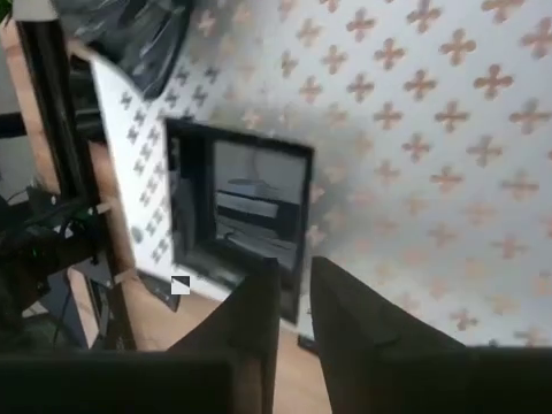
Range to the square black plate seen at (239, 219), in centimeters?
14.6 cm
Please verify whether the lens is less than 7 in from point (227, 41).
yes
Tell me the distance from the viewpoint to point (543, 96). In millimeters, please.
81 mm
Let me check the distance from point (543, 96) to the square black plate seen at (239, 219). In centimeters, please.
10.0 cm
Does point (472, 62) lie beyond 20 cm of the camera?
no
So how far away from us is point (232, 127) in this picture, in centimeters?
13.4 cm
